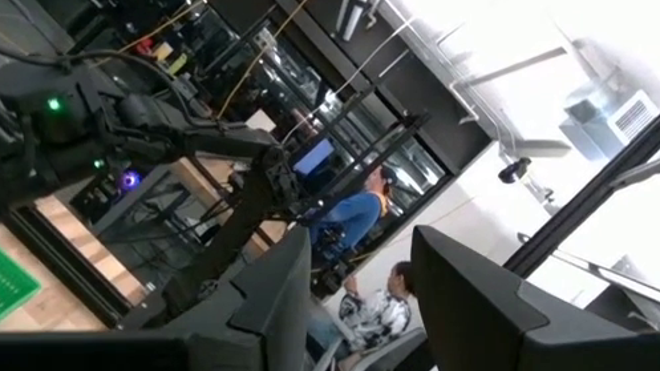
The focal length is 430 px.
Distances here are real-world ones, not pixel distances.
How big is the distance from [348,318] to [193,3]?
10.301 ft

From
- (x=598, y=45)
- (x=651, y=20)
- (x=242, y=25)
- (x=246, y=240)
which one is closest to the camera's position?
(x=246, y=240)

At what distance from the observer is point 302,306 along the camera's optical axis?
0.292ft

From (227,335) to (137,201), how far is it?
2.65m

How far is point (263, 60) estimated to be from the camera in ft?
13.10

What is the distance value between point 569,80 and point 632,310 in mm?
2296

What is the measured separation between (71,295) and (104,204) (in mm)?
1988

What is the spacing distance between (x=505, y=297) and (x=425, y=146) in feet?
14.73

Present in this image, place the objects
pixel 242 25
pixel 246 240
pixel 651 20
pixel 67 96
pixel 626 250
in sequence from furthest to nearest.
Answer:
pixel 242 25 > pixel 626 250 > pixel 651 20 > pixel 246 240 > pixel 67 96

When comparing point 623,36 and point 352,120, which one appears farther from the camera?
point 352,120

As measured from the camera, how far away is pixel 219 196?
2.00 m

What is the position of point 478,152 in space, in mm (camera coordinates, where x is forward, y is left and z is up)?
(4482, -1541, 346)

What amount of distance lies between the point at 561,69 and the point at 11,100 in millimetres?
3528

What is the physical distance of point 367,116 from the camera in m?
4.21

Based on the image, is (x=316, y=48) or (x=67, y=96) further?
(x=316, y=48)

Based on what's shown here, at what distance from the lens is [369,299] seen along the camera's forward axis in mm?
2533

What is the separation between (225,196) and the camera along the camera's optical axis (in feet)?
6.65

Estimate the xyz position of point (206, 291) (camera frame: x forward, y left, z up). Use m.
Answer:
(0.734, 0.211, -0.181)

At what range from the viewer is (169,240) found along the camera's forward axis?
106.40 inches

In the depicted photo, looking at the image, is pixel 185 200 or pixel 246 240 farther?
pixel 185 200

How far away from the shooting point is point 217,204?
1.98 metres

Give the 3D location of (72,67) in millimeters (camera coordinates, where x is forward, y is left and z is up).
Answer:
(395, 243, 112)

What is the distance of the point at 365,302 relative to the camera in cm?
252.3
